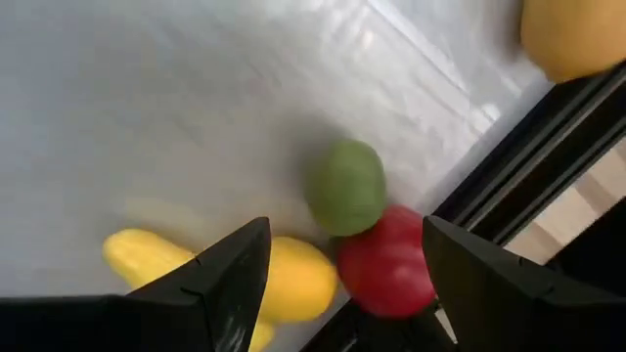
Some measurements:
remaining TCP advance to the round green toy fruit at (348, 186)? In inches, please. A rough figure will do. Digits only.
2
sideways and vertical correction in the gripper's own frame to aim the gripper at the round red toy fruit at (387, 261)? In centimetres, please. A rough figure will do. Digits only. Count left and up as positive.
-3, -5
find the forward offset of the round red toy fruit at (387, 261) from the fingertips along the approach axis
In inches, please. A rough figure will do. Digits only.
2
